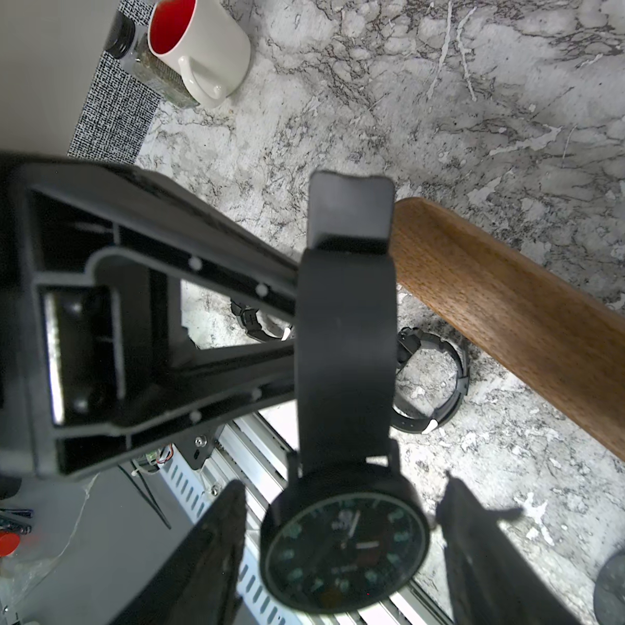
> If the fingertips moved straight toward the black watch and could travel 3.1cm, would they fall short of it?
no
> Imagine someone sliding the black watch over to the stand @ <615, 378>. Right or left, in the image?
right
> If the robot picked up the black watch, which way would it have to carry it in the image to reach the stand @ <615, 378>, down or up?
up
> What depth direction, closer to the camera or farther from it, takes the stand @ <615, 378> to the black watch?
closer
